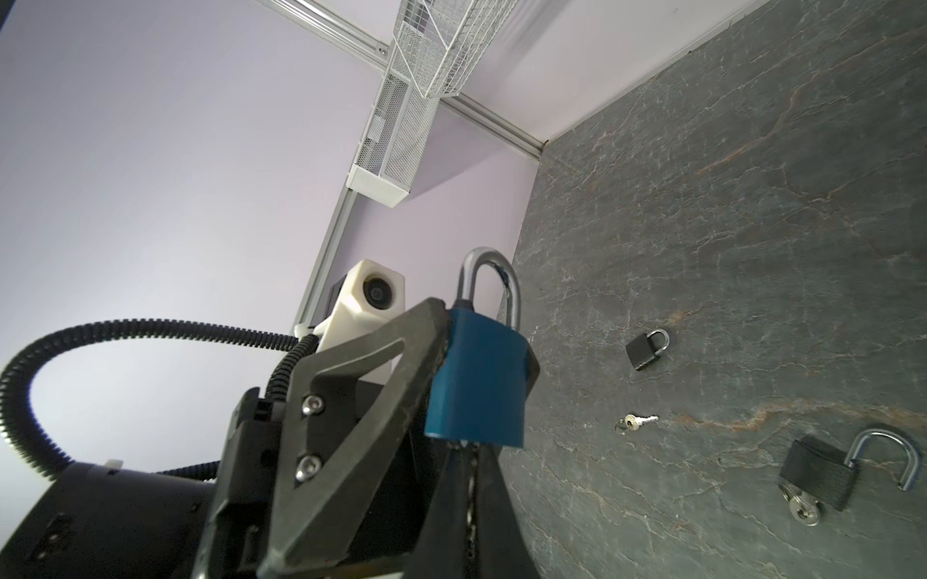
Prompt: Were the wrist camera rolled upside down about its lens axis, would the black padlock at (645, 352) show up to the right or left of the blue padlock at (484, 375)?
Response: left

Prompt: A curtain drawn across the picture starting from the right side would cover which first, the black padlock at (645, 352) or the blue padlock at (484, 375)?
Response: the black padlock

